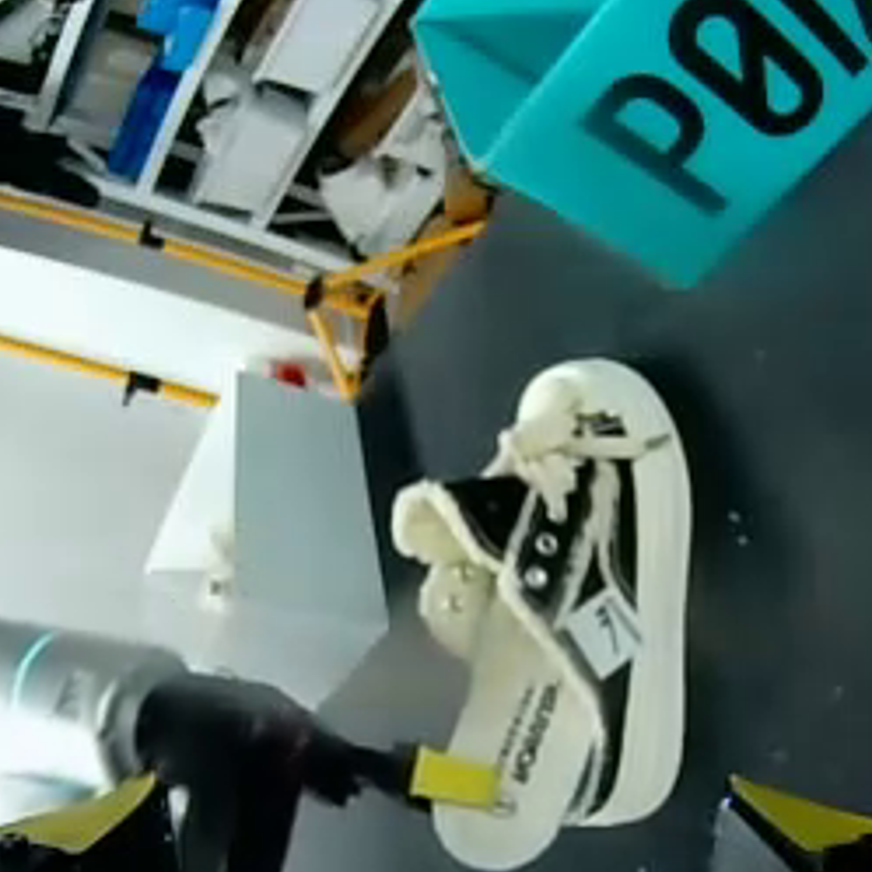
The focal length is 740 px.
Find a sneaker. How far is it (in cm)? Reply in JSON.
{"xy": [558, 548], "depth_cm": 35.0}
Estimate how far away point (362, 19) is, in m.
1.758
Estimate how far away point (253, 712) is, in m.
0.351
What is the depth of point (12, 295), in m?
2.044
